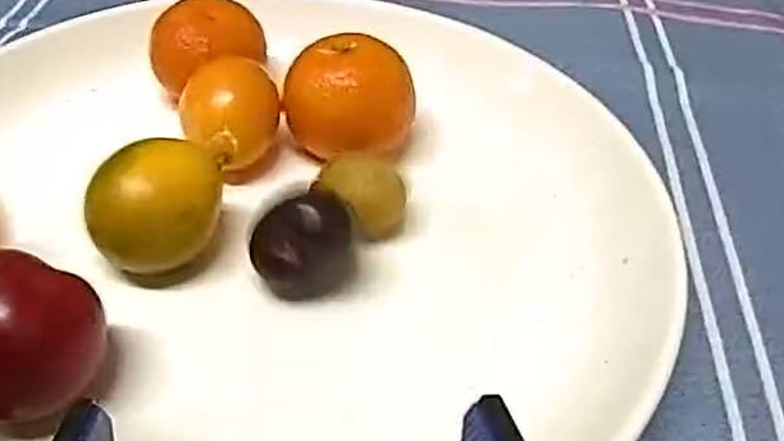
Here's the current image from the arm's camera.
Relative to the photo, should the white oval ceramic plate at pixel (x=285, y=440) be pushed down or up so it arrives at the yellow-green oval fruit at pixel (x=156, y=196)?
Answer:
Up
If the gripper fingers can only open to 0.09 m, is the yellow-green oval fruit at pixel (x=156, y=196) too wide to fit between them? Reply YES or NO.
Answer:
NO
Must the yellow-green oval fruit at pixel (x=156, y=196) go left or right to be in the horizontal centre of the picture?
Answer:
Right
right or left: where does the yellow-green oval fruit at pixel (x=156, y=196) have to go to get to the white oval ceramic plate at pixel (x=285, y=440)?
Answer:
Right
